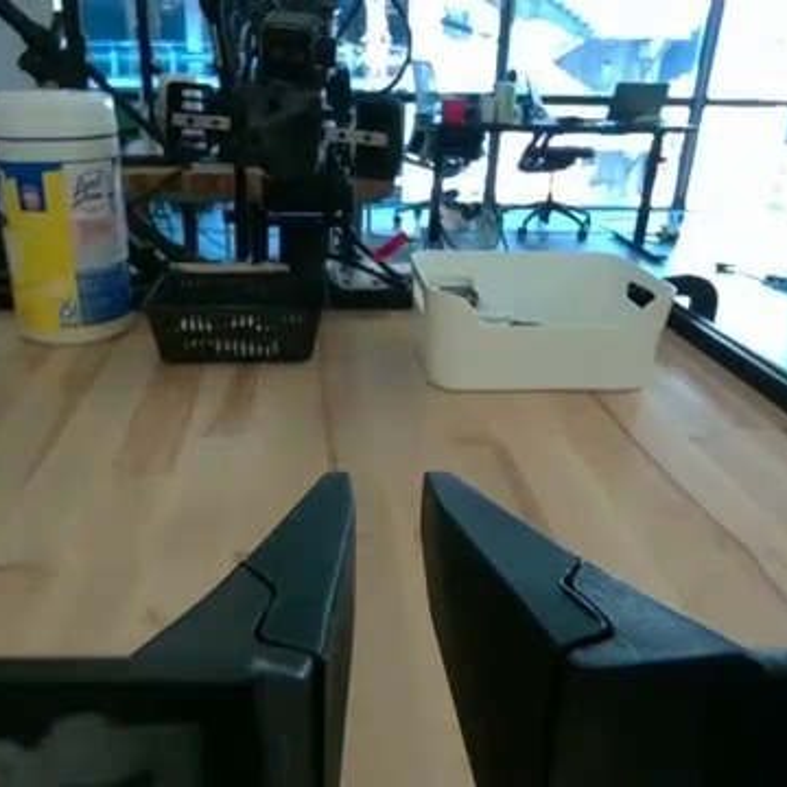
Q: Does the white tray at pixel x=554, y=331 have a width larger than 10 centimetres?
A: Yes.
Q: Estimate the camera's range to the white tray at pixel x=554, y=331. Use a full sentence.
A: The camera is separated from the white tray at pixel x=554, y=331 by 54.0 centimetres.
